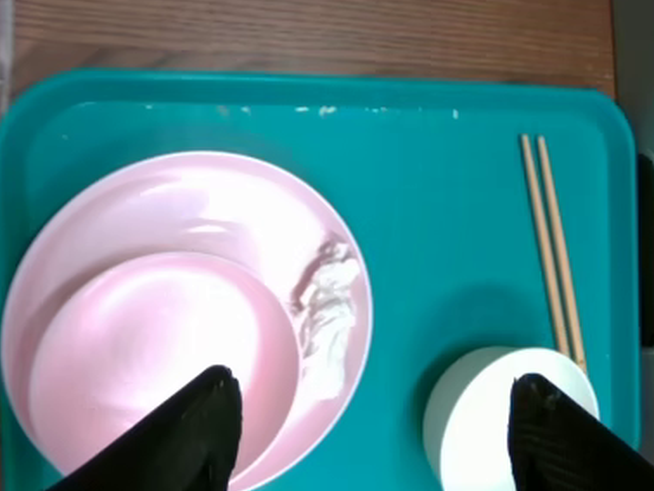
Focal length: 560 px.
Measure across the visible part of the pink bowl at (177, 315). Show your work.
Actual span ≈ 12.5 cm
Edge pixels: (35, 358), (297, 371)
Span in the image = √((297 - 35)² + (371 - 358)²) = 262 px
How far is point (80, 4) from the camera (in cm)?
28.9
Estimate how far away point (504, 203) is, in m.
0.392
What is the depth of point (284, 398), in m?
0.289
